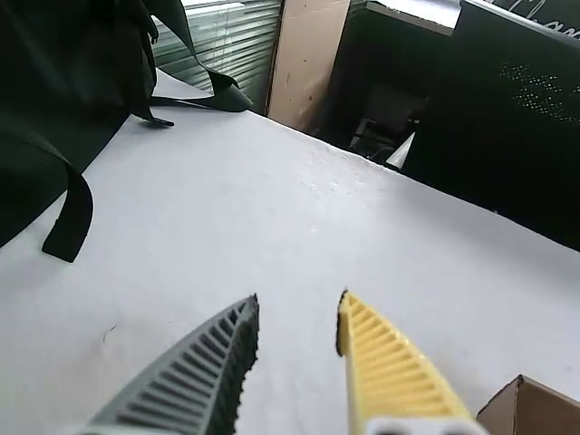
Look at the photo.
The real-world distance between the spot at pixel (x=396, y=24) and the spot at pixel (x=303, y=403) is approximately 1411 mm.
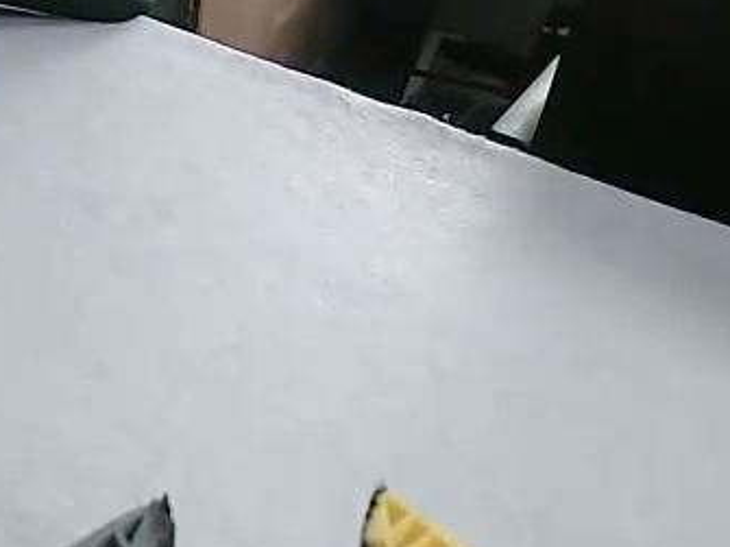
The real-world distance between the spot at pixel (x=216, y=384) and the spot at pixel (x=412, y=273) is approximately 106 mm.
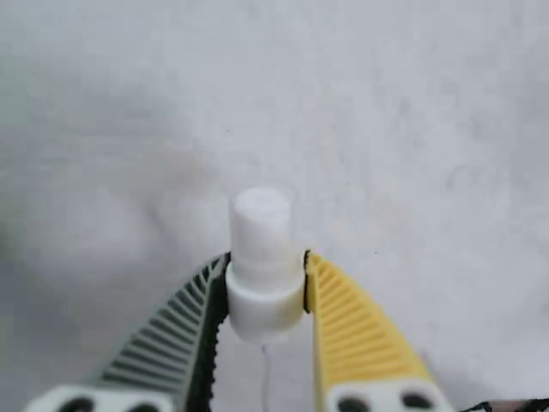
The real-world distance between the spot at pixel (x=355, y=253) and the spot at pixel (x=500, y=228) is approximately 69 mm.
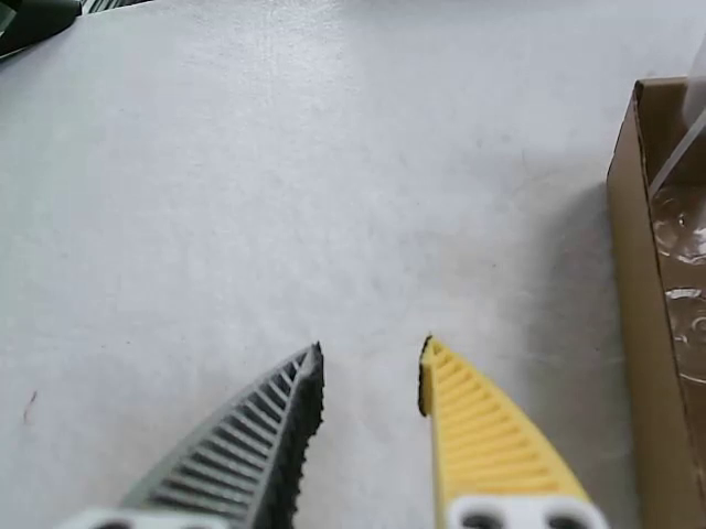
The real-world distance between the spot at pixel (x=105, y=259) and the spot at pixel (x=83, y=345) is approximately 49 mm.
